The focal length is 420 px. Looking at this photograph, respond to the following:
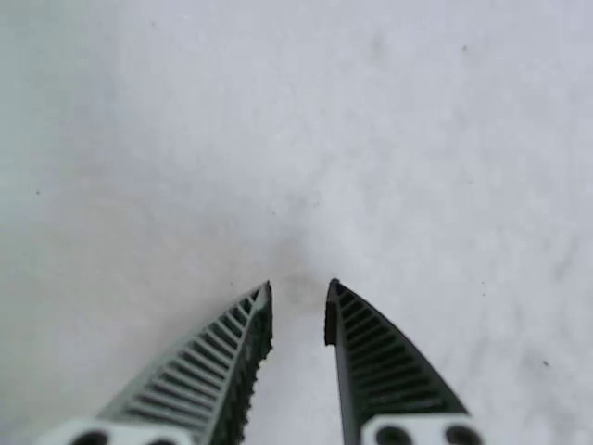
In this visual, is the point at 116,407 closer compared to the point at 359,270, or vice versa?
the point at 116,407

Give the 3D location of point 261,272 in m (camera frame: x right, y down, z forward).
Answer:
(-0.012, 0.017, 0.144)

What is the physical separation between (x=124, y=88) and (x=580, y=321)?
0.568ft

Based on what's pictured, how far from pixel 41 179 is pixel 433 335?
0.477 ft

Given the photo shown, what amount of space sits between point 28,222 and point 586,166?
0.191 m

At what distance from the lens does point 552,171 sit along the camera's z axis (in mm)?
139

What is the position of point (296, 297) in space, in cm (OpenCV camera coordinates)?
(0.0, 2.5, 14.3)

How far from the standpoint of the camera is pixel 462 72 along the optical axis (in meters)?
0.140

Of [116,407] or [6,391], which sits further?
[6,391]

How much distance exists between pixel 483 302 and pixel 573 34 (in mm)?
94

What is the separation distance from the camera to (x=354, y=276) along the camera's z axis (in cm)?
14.2

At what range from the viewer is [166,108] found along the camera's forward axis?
0.145 metres

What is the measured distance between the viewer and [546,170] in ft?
0.457

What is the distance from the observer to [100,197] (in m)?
0.146

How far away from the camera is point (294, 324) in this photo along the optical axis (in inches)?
5.64

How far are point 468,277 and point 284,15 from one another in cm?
10.8

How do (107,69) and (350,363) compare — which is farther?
(107,69)

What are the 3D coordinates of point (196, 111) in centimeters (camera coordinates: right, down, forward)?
(-3.4, -3.8, 14.4)

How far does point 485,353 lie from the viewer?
5.54 inches

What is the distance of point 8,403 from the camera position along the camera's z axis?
14.8 cm
